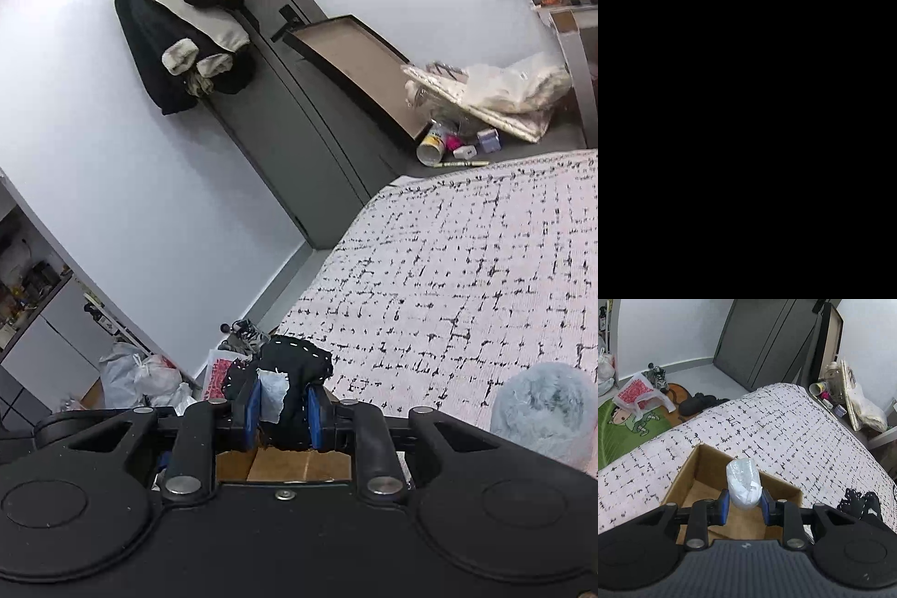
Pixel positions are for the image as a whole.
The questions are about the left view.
1. Can you tell if the pale tag near (274, 395) is more than 20 cm away from the camera?
Nope.
2. Range to the box near (285, 465), in centimeters? Answer in a sentence.
The camera is 32.4 cm from the box near (285, 465).
3. How far would I have to move to get from the spot at pixel (468, 45) to the box near (285, 465) in a straight line, in centimeters? Answer in a sentence.
The distance is about 104.6 cm.
4. Estimate depth: the fluffy light-blue ball near (544, 414). [centimeters] Tell me briefly.
Somewhere near 15.4 cm.
